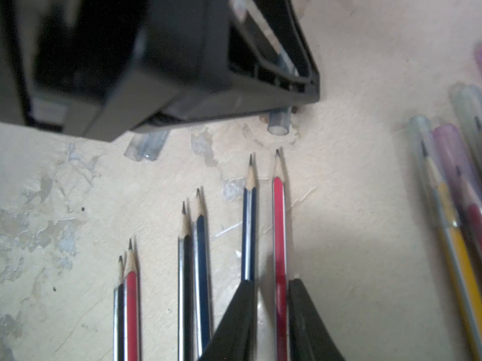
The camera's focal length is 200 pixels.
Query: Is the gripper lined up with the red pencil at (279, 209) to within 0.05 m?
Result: Yes.
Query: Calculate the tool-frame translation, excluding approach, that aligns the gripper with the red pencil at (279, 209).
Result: 0.004 m to the right, 0.026 m up.
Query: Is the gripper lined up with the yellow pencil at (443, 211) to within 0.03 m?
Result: No.
